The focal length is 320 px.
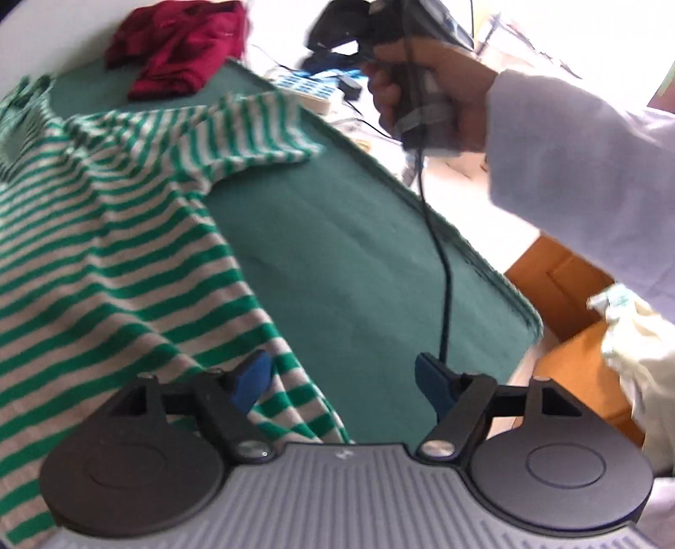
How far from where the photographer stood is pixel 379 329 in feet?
0.65

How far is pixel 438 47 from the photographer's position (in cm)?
16.6

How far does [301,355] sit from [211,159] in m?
0.17

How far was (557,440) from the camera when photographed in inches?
2.15

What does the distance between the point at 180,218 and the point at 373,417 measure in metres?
0.18

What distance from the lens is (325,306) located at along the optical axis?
0.20 meters

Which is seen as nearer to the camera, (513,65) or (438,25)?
(438,25)

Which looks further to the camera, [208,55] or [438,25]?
[208,55]

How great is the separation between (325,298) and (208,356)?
8.2 cm

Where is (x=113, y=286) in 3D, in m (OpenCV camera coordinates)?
(-0.146, 0.003, 0.158)

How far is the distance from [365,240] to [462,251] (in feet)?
0.28

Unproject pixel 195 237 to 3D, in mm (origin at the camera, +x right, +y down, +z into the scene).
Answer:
(-97, -28, 185)

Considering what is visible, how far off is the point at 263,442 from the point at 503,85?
0.21 meters

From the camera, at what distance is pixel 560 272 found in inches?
49.73

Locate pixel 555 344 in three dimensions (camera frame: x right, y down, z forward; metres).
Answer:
(1.119, 0.335, 1.390)

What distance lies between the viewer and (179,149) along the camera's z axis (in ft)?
0.74

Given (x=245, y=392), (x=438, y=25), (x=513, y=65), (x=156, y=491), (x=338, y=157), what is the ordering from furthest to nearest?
1. (x=513, y=65)
2. (x=338, y=157)
3. (x=438, y=25)
4. (x=245, y=392)
5. (x=156, y=491)

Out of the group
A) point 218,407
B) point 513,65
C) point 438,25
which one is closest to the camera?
point 218,407

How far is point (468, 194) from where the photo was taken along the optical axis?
1834mm

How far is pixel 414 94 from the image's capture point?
7.14 inches

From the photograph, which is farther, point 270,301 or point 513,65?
point 513,65

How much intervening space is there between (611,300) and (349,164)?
1138 millimetres

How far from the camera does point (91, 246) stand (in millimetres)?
167
